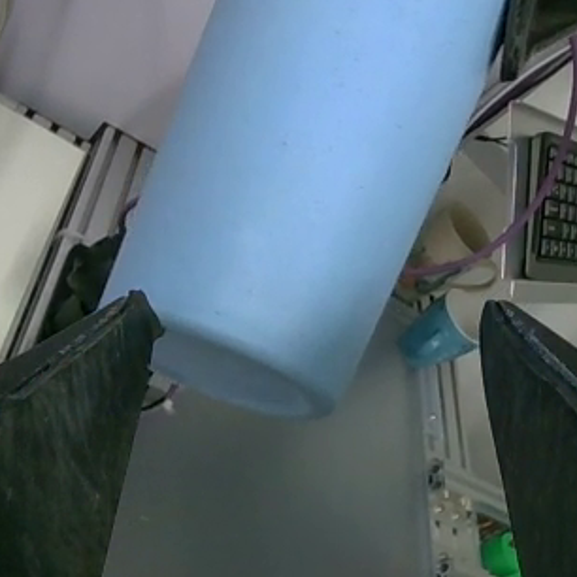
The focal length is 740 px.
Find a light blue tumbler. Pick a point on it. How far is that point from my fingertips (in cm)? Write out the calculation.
Where the fingertips would meet: at (313, 311), depth ≈ 14.9 cm
Light blue tumbler: at (334, 82), depth ≈ 16.7 cm
Ahead = object depth - fingertip depth = 16.7 - 14.9 = 1.8 cm
Right of the fingertips ≈ 0.4 cm
Down from the fingertips ≈ -5.0 cm
Straight-line distance = √(ahead² + right² + down²) = √(1.8² + 0.4² + (-5.0)²) = 5.3 cm
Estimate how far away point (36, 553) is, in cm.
9.7
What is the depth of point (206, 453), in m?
0.70
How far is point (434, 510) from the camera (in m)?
0.87
